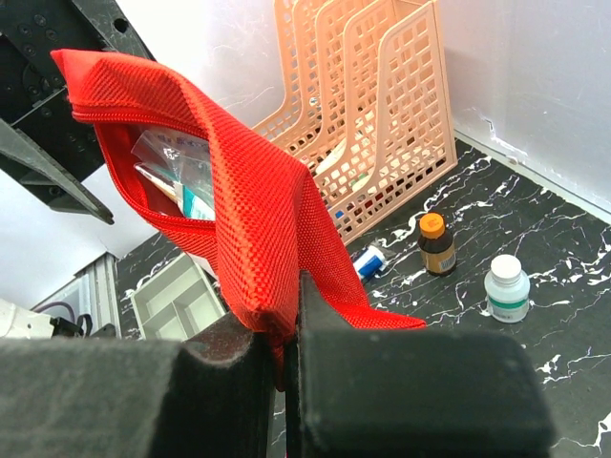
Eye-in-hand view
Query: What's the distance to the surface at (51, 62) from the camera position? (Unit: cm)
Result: 21.9 cm
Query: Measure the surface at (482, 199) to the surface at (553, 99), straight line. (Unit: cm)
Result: 15.9 cm
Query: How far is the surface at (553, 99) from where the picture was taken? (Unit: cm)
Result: 48.1 cm
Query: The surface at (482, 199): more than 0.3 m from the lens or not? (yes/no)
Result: yes
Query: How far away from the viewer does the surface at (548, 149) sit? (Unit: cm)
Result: 53.3 cm
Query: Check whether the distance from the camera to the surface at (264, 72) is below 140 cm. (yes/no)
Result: yes
